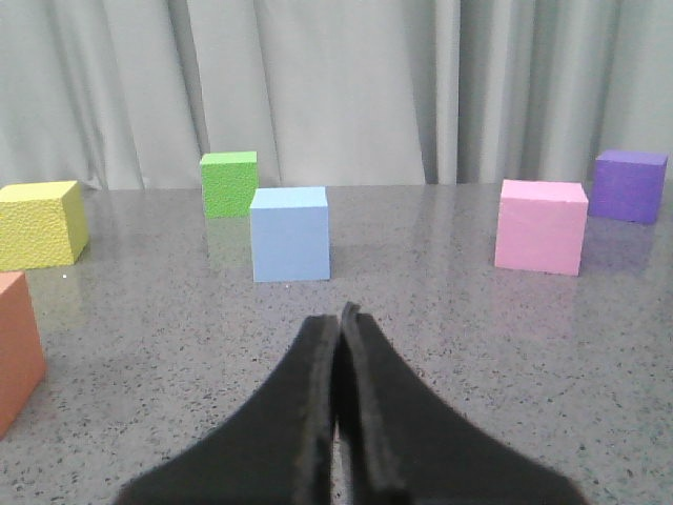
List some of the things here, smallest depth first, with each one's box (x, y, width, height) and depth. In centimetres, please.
- orange cube: [0, 271, 46, 168]; 27.4 cm
- light blue cube: [250, 187, 80, 95]; 39.4 cm
- pink cube: [495, 180, 93, 96]; 40.2 cm
- yellow cube: [0, 181, 88, 90]; 43.6 cm
- purple cube: [588, 150, 80, 74]; 52.0 cm
- green cube: [201, 152, 58, 66]; 56.0 cm

